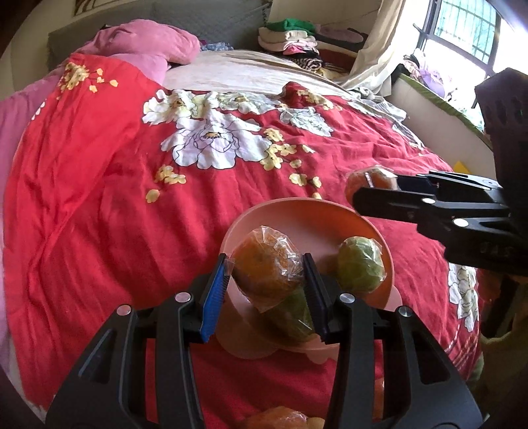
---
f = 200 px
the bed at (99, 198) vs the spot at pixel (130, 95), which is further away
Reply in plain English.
The spot at pixel (130, 95) is deeper.
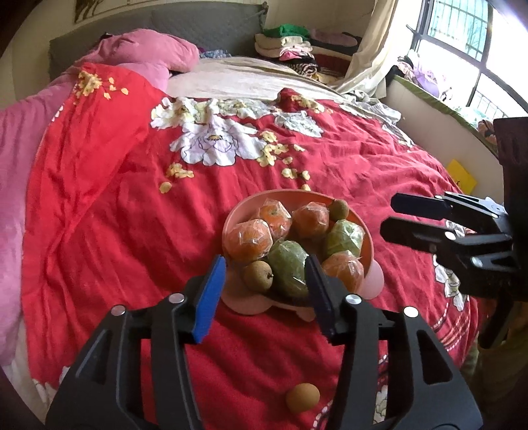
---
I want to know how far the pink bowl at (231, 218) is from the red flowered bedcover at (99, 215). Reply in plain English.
Looks like 16.4 cm.
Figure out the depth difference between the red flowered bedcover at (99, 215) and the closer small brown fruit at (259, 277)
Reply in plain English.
The gap is 3.3 cm.
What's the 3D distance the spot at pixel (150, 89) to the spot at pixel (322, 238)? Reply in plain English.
Roughly 42.9 cm in a straight line.
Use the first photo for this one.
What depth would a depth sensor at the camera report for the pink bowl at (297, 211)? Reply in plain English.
Approximately 19.2 cm.
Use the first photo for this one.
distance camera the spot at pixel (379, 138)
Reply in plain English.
Roughly 38.3 cm.
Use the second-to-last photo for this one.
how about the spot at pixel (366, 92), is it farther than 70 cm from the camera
Yes
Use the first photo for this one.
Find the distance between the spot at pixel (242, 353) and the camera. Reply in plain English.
It's about 10.9 cm away.
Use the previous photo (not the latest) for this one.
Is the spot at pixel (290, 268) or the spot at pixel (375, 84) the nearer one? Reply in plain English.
The spot at pixel (290, 268), I think.
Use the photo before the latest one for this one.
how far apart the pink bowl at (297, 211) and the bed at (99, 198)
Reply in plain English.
Roughly 21.7 cm.
